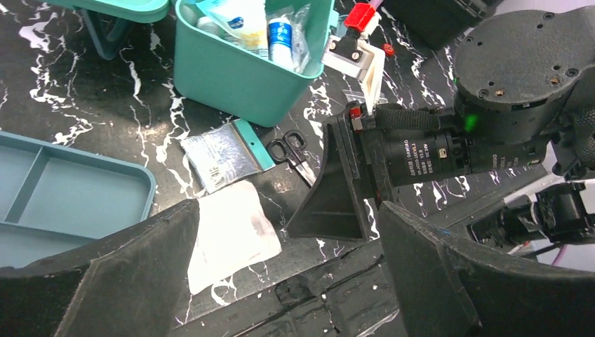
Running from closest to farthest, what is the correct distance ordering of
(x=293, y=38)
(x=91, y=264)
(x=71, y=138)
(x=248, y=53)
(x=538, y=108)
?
1. (x=91, y=264)
2. (x=538, y=108)
3. (x=248, y=53)
4. (x=71, y=138)
5. (x=293, y=38)

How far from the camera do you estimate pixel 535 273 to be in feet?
0.199

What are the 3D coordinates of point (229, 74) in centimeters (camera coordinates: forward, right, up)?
(32.5, -6.7, 10.4)

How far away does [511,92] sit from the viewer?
0.476ft

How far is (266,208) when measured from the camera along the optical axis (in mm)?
381

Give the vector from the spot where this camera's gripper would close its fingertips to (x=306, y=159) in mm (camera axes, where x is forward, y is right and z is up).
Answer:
(277, 22, 34)

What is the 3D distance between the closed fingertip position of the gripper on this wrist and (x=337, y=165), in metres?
0.092

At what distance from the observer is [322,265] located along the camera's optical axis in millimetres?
387

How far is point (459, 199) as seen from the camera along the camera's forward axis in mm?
526

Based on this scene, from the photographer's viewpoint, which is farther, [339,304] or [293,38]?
[293,38]

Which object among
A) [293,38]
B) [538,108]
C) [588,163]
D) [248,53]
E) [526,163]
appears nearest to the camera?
[538,108]

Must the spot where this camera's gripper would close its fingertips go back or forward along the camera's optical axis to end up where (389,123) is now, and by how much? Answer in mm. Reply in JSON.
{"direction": "forward", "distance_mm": 72}

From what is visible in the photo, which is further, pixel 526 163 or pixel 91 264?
pixel 526 163

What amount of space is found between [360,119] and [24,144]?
31.0 cm

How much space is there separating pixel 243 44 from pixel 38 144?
240 mm

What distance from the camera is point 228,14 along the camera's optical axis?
355 mm

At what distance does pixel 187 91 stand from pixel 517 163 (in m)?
0.341

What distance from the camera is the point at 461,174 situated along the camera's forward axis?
22.7 cm

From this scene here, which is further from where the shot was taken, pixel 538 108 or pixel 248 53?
pixel 248 53

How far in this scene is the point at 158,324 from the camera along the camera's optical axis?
0.106 m

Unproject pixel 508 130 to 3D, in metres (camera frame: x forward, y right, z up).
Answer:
(0.168, 0.121, 0.023)

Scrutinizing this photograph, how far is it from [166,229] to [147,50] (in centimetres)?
35.9

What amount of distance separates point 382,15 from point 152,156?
1.779 feet

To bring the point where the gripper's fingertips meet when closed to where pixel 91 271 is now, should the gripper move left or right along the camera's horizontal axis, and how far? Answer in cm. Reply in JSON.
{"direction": "left", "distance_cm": 4.4}

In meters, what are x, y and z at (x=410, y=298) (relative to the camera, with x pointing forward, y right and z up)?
(0.111, 0.043, -0.046)

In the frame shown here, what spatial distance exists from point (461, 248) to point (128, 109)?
14.67 inches

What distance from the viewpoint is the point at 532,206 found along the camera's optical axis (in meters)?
0.483
